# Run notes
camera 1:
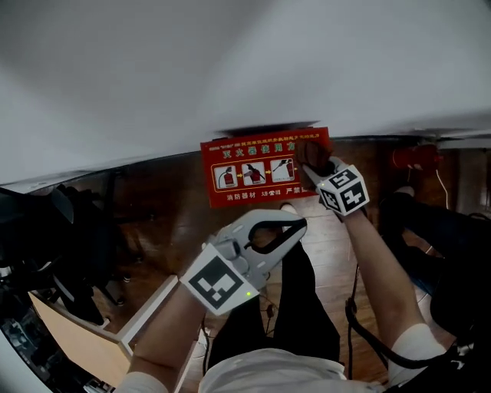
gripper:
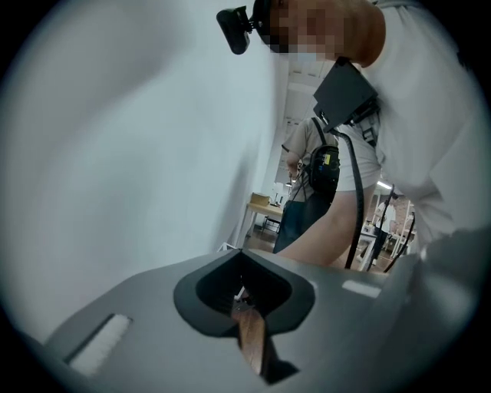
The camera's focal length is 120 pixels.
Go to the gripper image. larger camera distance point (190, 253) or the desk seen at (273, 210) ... desk seen at (273, 210)
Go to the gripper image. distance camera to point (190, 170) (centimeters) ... 27.5
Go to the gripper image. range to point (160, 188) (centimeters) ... 20.2
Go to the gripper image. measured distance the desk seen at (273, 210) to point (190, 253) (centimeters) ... 90.5
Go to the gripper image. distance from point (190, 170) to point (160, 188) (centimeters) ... 9.3
